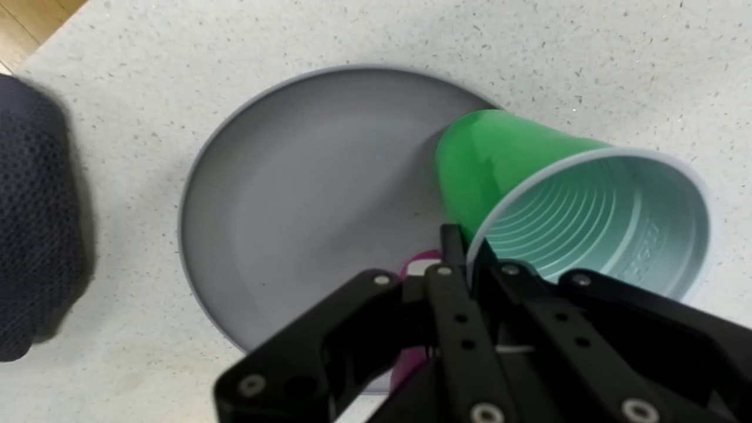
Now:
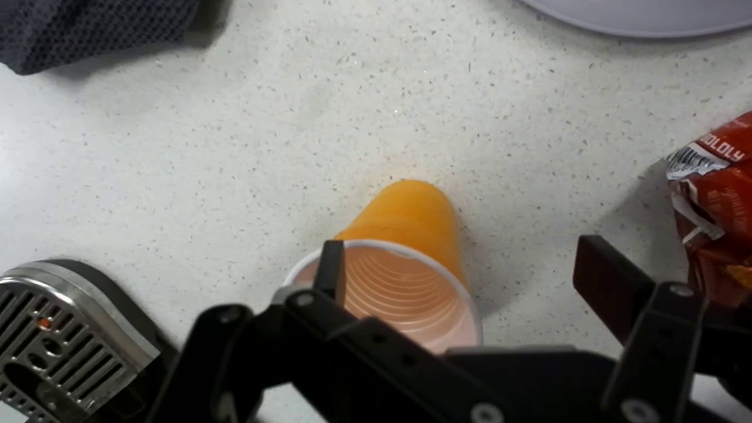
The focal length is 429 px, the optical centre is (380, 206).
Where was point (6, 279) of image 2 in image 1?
out of view
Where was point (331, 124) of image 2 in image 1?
[143, 393]
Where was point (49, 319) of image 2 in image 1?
out of view
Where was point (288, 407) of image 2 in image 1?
out of view
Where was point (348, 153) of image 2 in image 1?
[156, 409]
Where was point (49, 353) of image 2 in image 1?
out of view
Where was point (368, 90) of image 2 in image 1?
[171, 379]
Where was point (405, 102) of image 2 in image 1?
[198, 388]
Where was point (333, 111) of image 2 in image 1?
[145, 387]
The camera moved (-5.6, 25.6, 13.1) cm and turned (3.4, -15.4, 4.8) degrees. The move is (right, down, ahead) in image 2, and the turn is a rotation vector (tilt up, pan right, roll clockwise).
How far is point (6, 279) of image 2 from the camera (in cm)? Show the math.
Same point in image 1: out of view, so can't triangulate
Depth by eye ≈ 34.3 cm
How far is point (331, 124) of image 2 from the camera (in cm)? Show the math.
Same point in image 1: (143, 393)
Lens distortion: small
With the camera's turn undone = (143, 393) rotated by (-3.4, 15.4, -4.8) degrees = (288, 417)
Parallax in y = 417 − 124 = 293 px
Pixels from centre = 417 − 206 = 211 px
Depth = (focal length × move down − pixels from centre × move ahead) / parallax = (429 × 25.6 − 211 × 13.1) / 293 = (10982.4 − 2764.1) / 293 = 8218.3 / 293 = 28.0 cm
